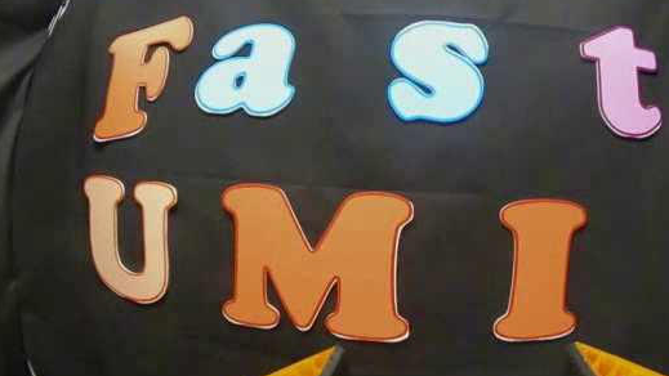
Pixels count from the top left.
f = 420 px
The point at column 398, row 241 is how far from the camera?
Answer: 0.775m
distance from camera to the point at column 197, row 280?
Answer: 0.847m
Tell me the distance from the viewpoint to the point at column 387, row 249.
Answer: 0.776m
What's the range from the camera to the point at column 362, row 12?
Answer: 0.885m
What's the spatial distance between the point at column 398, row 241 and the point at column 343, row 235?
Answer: 0.106m
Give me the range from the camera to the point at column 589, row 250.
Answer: 0.696m
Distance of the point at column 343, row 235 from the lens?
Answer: 0.798m
